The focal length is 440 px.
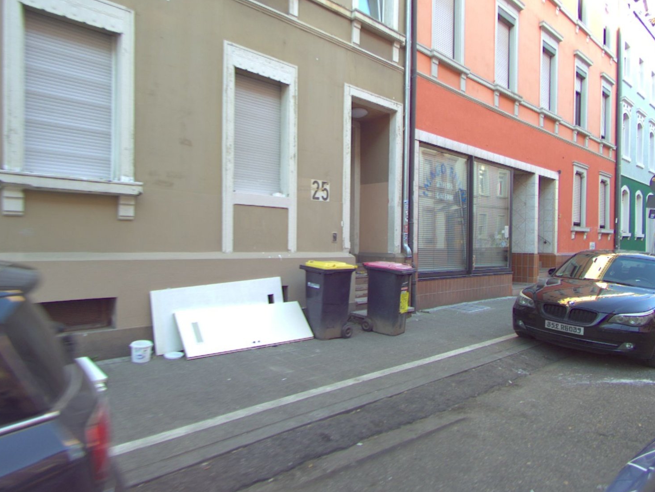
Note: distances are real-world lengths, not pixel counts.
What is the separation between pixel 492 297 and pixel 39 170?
10012mm

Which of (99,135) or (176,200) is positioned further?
(176,200)

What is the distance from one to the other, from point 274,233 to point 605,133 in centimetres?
1616

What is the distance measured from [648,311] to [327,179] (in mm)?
4637

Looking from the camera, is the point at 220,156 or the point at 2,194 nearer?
the point at 2,194

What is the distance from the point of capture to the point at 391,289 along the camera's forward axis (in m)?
6.79

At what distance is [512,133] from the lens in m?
12.1

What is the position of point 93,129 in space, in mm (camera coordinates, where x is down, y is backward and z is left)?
(-1294, -4886, 2715)

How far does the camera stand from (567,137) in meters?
14.9

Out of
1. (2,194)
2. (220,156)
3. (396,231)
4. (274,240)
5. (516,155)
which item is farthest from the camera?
(516,155)

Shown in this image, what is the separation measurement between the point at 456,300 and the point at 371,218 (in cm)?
288

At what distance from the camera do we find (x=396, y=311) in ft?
22.3

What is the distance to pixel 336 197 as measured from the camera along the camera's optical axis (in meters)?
7.46

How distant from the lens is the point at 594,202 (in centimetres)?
1682

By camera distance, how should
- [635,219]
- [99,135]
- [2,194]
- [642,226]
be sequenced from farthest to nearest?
[642,226] → [635,219] → [99,135] → [2,194]

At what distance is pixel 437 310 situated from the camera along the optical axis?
9.15 meters

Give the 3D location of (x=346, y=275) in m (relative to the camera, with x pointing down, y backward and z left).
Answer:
(0.41, -6.40, -0.26)

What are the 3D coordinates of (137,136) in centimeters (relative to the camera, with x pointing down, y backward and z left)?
(-125, -507, 227)

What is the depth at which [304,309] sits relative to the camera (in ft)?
21.4

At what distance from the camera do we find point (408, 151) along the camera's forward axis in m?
8.75

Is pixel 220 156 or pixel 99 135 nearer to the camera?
pixel 99 135

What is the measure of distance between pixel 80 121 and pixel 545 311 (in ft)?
21.8

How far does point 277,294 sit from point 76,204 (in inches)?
115
